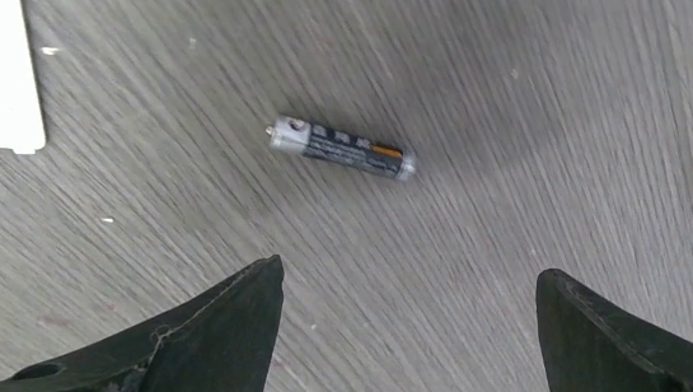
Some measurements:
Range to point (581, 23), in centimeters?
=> 15.5 cm from the camera.
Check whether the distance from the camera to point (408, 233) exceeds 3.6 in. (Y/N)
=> Y
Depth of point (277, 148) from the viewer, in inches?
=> 6.5 in, roughly.
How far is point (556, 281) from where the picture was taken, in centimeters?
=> I'd estimate 12.2 cm.
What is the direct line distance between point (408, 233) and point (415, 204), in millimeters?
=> 12 mm or so.
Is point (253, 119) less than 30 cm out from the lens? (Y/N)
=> Y
